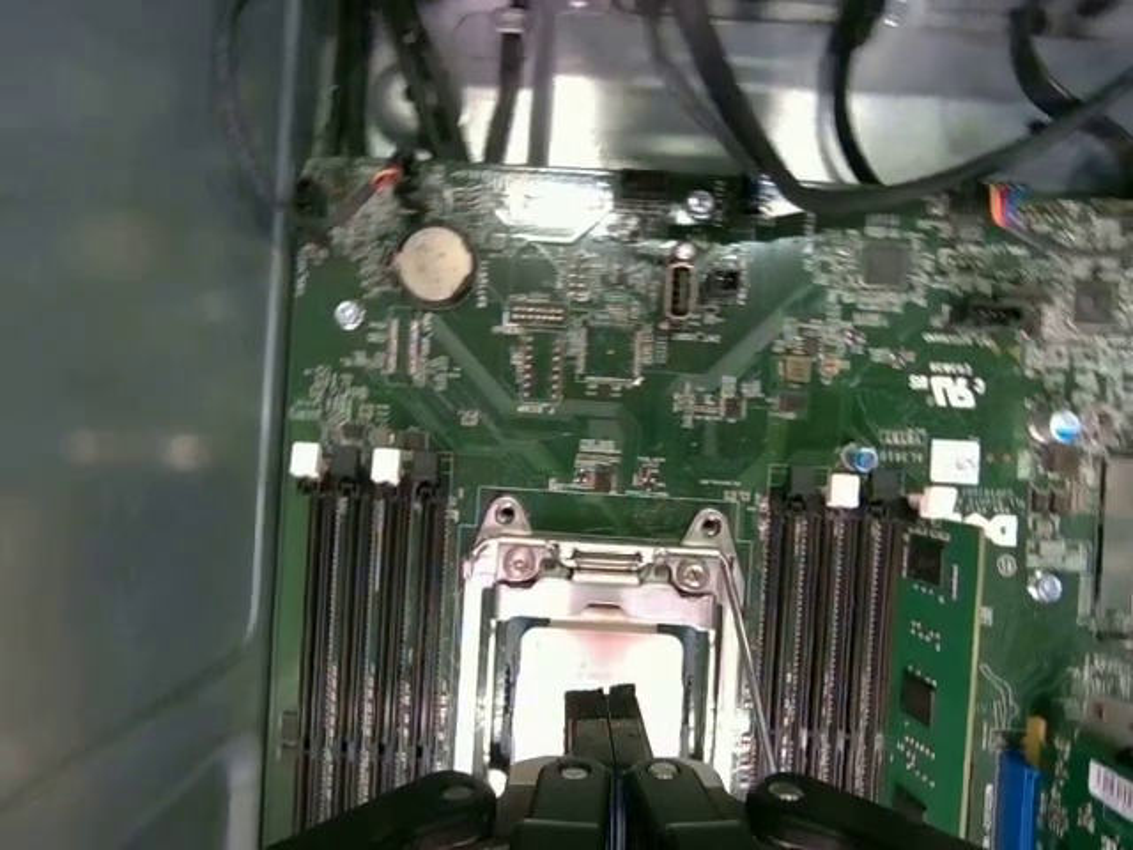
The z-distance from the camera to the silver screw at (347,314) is 19 centimeters.
